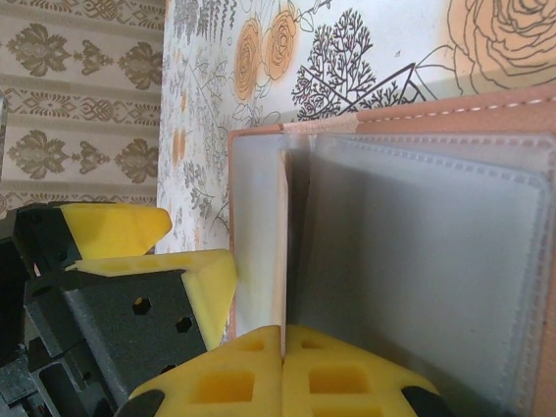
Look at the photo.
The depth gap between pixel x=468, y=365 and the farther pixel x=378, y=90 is 3 centimeters.
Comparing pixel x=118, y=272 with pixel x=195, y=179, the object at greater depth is pixel x=195, y=179.
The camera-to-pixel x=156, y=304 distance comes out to 13 centimeters.
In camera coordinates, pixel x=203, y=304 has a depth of 14 centimeters.
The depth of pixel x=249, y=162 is 16 centimeters.
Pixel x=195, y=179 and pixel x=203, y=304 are 17 centimeters apart.
